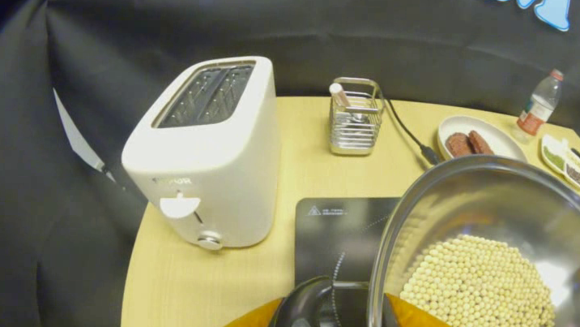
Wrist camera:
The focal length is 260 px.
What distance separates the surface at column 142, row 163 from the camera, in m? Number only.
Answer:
0.187
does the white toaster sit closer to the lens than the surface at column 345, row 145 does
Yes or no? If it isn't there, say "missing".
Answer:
yes
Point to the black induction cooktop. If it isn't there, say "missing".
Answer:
column 336, row 231
